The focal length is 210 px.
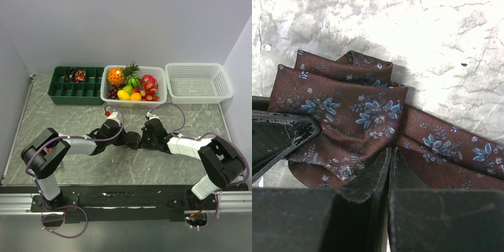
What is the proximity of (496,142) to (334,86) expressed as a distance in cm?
10.4

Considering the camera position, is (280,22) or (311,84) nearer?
(311,84)

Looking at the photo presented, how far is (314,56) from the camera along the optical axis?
127mm

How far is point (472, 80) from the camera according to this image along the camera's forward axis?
12.7 cm

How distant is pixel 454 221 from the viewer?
0.100ft

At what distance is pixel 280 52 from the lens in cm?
18.4

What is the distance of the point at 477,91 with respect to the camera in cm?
12.7

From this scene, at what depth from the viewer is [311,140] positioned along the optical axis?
14.6 centimetres

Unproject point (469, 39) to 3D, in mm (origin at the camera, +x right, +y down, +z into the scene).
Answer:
(55, -52, 123)

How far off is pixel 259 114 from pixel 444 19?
121 millimetres

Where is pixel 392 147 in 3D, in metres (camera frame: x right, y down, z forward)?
(0.010, 0.014, 0.140)

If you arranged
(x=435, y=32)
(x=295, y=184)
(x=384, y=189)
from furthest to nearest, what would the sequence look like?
(x=295, y=184), (x=435, y=32), (x=384, y=189)

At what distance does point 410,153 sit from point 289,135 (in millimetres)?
77

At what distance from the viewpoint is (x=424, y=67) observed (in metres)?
0.14

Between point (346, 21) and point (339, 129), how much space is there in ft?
0.25

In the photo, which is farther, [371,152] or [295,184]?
[295,184]

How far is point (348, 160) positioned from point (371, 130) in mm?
25

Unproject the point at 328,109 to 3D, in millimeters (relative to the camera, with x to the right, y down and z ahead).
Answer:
(-30, -10, 134)

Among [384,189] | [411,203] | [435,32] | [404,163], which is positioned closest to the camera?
[411,203]

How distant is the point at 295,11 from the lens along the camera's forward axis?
169mm

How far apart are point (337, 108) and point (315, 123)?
19mm

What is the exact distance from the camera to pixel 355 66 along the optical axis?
0.422 feet
